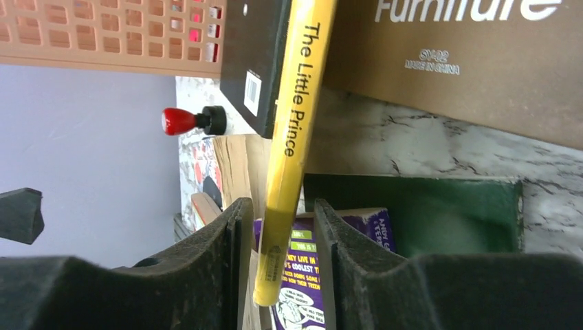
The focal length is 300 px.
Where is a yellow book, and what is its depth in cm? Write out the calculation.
Position in the image: (280, 194)
Opposite edges: (271, 148), (306, 154)
Span in the image = √((306 - 271)² + (154 - 148)²) = 36 px
True span ≈ 1.5 cm
Distance from the camera = focal length · true span / span in the image = 300 · 1.5 / 36 = 12.5 cm
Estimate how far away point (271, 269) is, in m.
0.140
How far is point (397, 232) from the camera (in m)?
0.176
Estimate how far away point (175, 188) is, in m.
0.692
